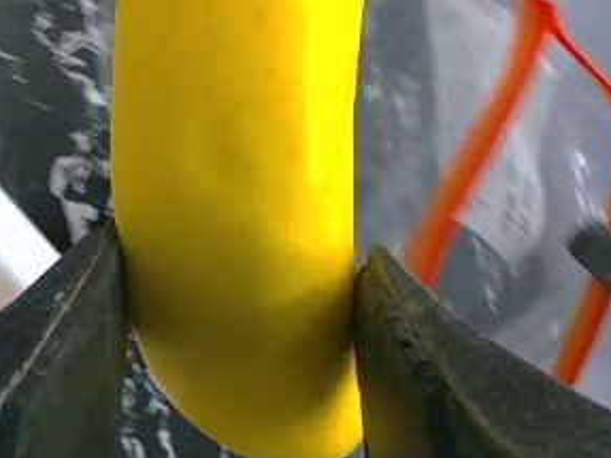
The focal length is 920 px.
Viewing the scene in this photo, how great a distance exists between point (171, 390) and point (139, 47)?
0.175 ft

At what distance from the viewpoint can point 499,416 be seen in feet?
0.251

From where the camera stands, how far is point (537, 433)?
0.239 ft

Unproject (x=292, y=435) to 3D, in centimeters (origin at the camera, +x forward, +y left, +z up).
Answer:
(14.4, 0.2, -3.1)

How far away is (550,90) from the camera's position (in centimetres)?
31.6

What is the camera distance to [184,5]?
11.9cm

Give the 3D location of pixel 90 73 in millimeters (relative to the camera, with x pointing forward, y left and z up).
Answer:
(460, 110, 80)

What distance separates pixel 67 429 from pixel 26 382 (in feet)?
0.034

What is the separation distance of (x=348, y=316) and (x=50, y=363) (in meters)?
0.056

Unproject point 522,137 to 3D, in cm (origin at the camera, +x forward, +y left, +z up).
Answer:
(32.1, -7.5, 3.2)

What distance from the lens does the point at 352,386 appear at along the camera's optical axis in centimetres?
14.4

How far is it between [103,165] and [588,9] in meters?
0.550

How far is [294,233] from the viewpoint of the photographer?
0.407 feet

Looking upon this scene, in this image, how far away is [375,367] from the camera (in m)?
0.100

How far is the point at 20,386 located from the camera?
82 mm

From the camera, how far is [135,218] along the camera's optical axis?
131mm
